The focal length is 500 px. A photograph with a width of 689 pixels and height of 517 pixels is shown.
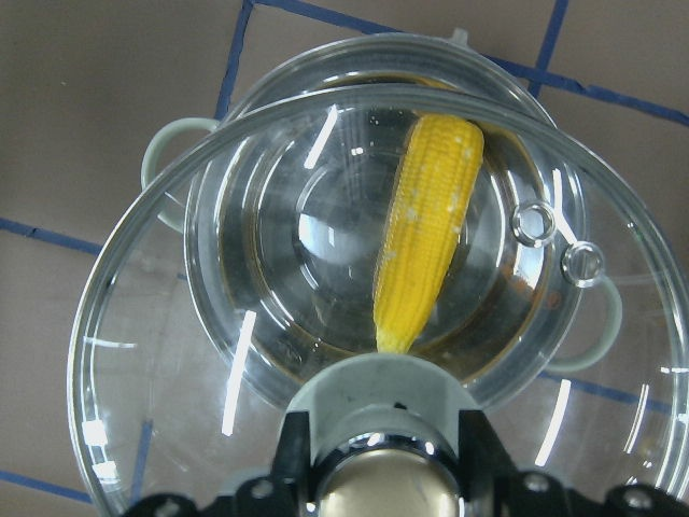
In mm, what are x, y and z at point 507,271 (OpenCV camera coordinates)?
(103, 9, 322)

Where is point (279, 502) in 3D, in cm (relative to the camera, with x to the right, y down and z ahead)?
(-1.4, 5.2, 10.7)

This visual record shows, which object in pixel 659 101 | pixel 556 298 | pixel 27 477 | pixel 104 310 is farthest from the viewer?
pixel 27 477

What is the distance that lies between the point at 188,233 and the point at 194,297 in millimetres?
41

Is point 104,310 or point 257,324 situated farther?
point 257,324

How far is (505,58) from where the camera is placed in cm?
40.5

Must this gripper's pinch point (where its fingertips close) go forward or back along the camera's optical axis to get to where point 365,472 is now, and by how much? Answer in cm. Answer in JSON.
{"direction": "back", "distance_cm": 2.7}

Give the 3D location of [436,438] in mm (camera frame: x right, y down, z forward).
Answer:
(26, 51, 143)

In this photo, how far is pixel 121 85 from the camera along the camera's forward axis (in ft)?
1.369

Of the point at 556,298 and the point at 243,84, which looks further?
the point at 243,84

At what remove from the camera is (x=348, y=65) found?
286 millimetres

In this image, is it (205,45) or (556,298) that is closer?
(556,298)

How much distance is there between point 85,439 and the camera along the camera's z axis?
19.0cm

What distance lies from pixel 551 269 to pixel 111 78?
1.229 feet

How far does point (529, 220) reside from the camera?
307mm

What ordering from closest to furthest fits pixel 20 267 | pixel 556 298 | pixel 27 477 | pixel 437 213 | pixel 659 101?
pixel 556 298 < pixel 437 213 < pixel 659 101 < pixel 20 267 < pixel 27 477

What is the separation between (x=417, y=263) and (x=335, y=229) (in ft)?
0.200

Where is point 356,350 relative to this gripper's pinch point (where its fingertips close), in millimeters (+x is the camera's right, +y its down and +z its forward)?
(-5, 8, 197)

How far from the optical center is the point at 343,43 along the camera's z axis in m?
0.280

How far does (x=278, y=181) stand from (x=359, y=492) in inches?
9.17

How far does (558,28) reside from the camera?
40.0 cm

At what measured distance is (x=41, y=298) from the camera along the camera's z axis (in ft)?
1.468

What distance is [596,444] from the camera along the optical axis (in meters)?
0.406

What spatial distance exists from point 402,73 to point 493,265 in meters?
0.134

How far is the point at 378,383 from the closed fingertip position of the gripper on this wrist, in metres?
0.018

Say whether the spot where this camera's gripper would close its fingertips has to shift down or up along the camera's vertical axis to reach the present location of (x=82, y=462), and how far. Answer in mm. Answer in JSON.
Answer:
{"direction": "down", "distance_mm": 20}

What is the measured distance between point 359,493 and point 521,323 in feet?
0.688
